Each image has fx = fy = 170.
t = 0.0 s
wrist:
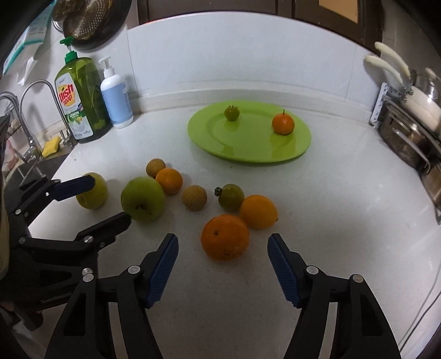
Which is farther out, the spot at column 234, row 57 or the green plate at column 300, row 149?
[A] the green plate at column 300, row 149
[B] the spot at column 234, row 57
B

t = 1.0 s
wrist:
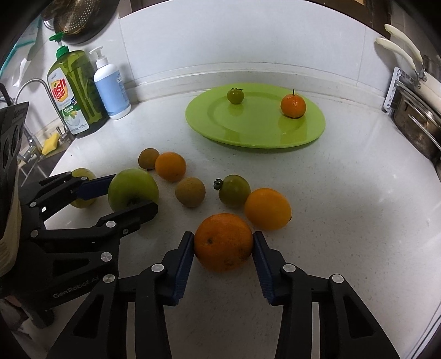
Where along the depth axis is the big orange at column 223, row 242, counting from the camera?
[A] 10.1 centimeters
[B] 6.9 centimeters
A

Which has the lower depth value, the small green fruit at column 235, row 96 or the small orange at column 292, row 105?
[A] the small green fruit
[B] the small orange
B

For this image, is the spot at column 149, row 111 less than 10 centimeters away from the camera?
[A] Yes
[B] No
B

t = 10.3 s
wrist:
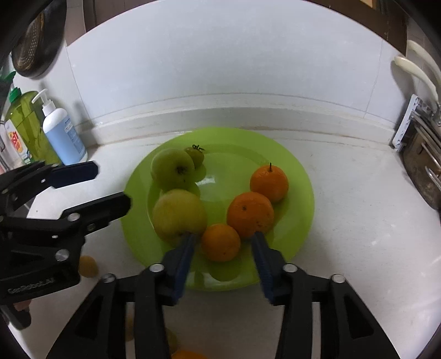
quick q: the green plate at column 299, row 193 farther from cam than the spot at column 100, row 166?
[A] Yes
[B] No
B

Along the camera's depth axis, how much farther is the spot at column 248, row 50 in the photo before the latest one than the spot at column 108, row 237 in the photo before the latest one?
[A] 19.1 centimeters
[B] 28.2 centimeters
A

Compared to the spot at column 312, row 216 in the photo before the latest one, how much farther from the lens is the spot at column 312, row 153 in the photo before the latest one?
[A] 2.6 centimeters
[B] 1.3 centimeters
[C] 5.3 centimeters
C

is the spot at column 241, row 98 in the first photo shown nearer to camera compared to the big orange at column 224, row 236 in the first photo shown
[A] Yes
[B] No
B

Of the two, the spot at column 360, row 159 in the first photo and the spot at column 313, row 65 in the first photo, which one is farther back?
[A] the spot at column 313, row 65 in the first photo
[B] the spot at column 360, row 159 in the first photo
A

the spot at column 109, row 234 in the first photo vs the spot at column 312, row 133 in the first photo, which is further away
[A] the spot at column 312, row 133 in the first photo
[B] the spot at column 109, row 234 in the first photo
A

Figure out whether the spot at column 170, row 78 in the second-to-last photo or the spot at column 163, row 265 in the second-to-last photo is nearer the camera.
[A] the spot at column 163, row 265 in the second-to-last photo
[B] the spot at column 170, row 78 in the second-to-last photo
A

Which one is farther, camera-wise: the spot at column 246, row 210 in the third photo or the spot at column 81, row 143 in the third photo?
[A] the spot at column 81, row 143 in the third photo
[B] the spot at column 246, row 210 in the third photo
A

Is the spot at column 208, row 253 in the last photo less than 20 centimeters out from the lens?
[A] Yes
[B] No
A

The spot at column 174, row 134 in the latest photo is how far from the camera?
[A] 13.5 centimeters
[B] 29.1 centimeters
B

